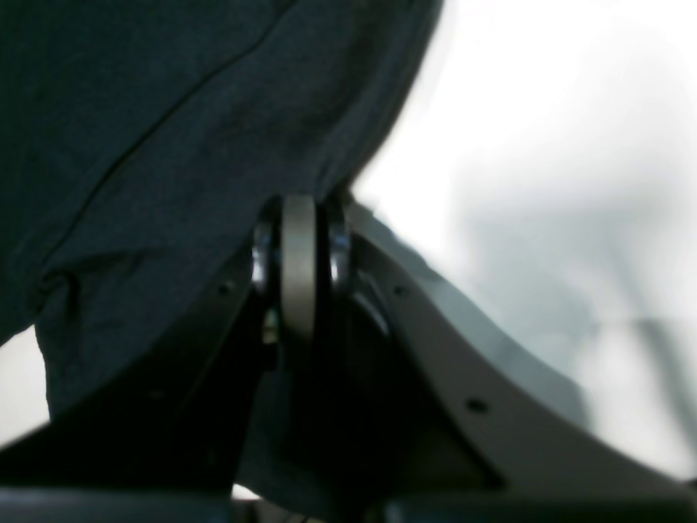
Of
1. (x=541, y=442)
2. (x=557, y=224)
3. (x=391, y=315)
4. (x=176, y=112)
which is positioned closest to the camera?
(x=541, y=442)

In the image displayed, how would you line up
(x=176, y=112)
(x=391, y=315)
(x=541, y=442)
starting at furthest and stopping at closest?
(x=176, y=112) > (x=391, y=315) > (x=541, y=442)

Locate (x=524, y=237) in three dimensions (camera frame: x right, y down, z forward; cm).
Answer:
(4.4, -0.6, 10.5)

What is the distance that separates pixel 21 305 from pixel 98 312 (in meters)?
0.07

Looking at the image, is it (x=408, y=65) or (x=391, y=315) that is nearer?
(x=391, y=315)

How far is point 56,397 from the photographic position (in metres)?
0.19

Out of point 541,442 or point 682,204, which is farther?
point 682,204

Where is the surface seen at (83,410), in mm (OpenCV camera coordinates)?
(-37, 21, 52)

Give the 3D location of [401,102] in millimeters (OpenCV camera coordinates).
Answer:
(14, -43, 110)

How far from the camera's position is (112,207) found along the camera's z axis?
161mm

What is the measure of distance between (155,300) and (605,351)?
15.1 cm

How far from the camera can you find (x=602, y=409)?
0.10 meters

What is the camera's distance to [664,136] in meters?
0.09

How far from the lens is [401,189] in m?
0.12

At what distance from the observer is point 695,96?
8.9cm

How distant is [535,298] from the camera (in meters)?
0.11

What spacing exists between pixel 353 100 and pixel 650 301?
0.287ft

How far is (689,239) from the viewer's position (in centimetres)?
9.2

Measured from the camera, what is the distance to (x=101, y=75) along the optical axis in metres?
0.16

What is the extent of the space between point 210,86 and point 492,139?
0.10 meters

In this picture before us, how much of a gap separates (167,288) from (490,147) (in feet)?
0.41

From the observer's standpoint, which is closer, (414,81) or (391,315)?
(391,315)

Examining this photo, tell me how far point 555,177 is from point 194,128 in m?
0.12
